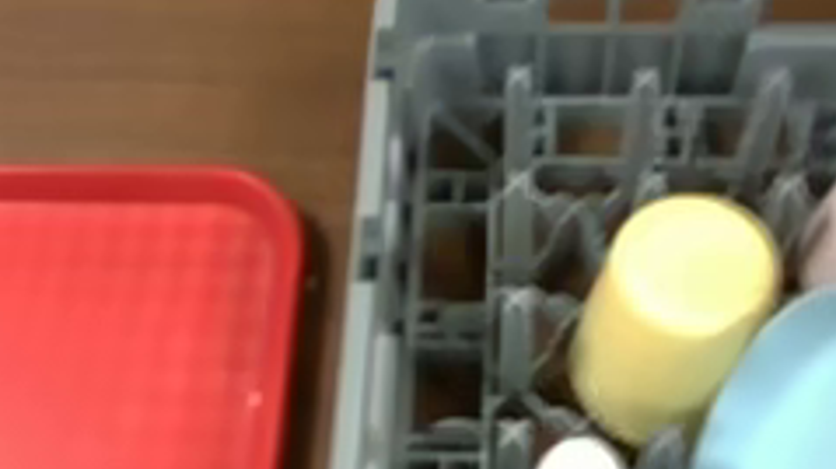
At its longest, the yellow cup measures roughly 3.8 inches.
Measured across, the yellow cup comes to 2.1 inches.
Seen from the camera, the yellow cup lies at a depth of 15.0 inches.
